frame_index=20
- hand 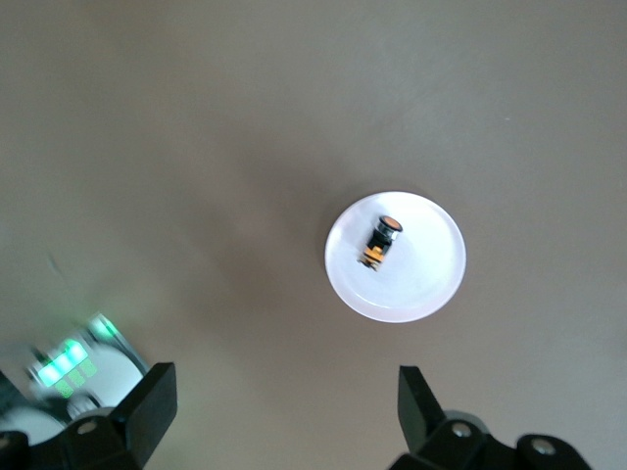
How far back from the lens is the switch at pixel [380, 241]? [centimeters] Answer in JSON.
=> {"value_cm": 48.5}
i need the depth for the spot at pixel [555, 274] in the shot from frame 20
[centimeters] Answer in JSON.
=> {"value_cm": 50.1}
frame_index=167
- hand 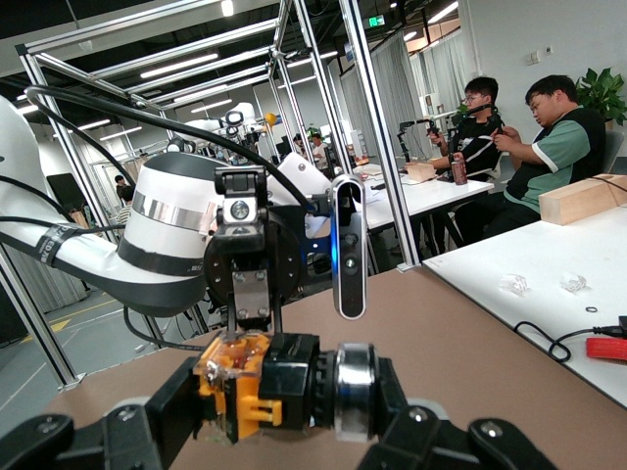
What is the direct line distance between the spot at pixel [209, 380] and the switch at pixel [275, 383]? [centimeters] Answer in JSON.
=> {"value_cm": 2.4}
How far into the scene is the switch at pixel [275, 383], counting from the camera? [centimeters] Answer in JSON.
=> {"value_cm": 12.9}
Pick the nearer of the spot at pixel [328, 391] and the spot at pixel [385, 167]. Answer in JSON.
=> {"value": "spot at pixel [328, 391]"}
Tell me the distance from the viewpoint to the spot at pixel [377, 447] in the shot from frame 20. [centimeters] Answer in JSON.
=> {"value_cm": 61.8}
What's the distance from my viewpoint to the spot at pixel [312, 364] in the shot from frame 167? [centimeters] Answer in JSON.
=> {"value_cm": 13.7}
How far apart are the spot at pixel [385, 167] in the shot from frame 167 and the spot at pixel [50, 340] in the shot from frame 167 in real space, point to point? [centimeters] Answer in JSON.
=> {"value_cm": 112.3}
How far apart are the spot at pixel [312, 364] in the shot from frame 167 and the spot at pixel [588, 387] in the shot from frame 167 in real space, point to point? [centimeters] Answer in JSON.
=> {"value_cm": 69.1}
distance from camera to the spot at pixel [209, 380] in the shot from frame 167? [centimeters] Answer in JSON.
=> {"value_cm": 13.1}
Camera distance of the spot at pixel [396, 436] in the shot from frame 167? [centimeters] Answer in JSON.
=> {"value_cm": 10.2}
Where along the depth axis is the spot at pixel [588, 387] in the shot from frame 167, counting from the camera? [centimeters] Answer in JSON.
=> {"value_cm": 62.0}
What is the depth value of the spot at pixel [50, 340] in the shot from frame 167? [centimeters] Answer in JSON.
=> {"value_cm": 108.2}
